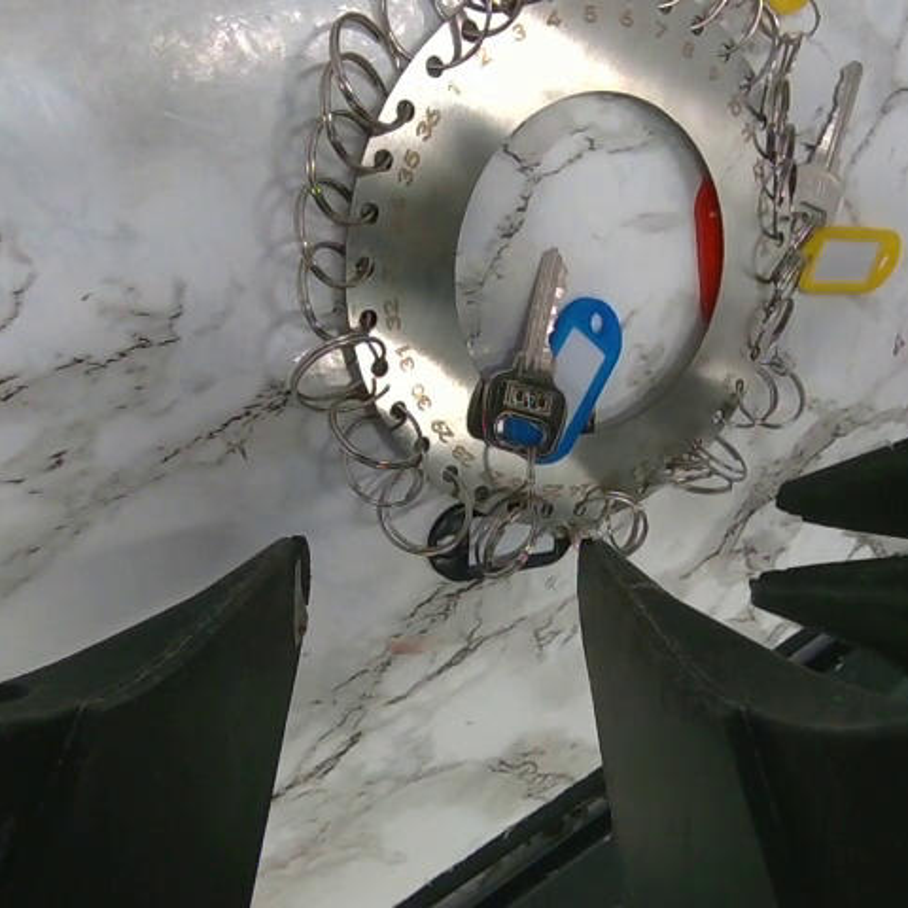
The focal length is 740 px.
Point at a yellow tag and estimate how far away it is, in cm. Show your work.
Pixel: (852, 260)
Opposite edges: (851, 227), (851, 294)
Apparent size = 294 - 227 = 67 px
Actual size ≈ 2.3 cm
Depth = focal length × actual size / apparent size = 740 × 2.3 / 67 = 25.4 cm
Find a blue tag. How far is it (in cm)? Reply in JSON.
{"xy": [591, 320], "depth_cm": 20.1}
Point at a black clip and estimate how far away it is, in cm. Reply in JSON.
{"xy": [456, 566], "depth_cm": 20.3}
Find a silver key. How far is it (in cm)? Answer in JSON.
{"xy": [818, 180], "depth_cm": 23.1}
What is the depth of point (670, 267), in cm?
21.4
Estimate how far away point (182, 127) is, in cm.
14.1
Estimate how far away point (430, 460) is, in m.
0.187
